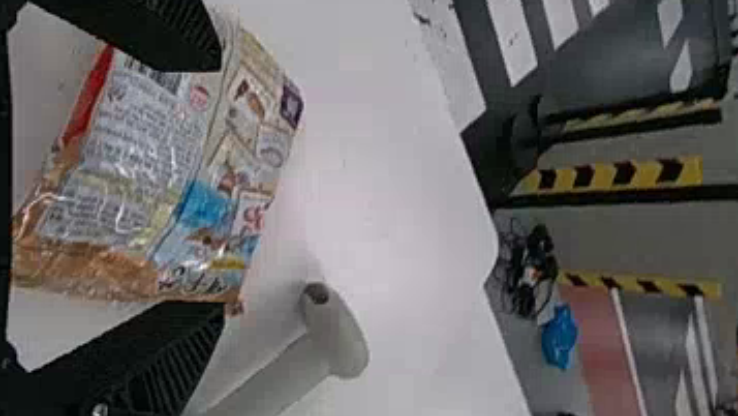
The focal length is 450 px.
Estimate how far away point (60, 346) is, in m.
0.268
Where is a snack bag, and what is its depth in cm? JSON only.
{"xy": [137, 222], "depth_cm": 25.2}
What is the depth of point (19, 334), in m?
0.254
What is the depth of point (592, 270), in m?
2.416
